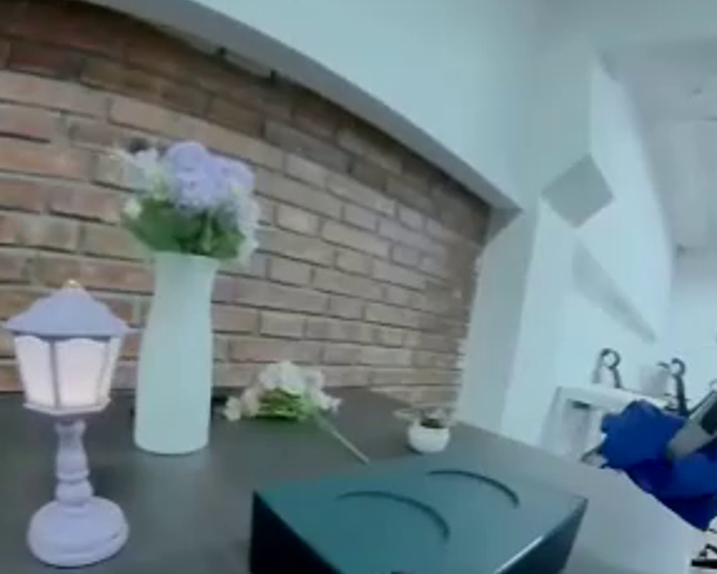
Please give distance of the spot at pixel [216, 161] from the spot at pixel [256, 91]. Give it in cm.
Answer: Roughly 51.6 centimetres
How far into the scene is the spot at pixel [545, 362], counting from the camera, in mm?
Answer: Roughly 1389 millimetres
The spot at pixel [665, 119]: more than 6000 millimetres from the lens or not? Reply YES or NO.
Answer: NO
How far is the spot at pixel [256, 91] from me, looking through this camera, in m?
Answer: Roughly 0.792 metres
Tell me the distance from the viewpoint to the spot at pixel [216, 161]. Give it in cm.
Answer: Roughly 37.2 centimetres
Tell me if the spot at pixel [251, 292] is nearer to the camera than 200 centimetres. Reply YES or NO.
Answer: YES
